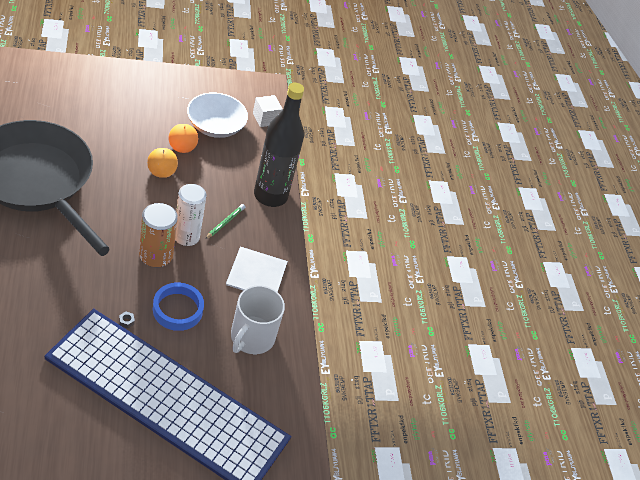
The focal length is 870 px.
> Which one's nearer, point (304, 198) or the mug at (258, 310)?
mug at (258, 310)
> Estimate depth: the tile at (256, 270). I need it in m. Number only.
1.75
> Say the depth of the keyboard at (168, 399). I need it in m. Number only.
1.51
> The can at (190, 214) is how far from the camera? I need it in m. Number only.
1.68
> What's the depth to point (214, 439)? I need it in m. Number only.
1.48
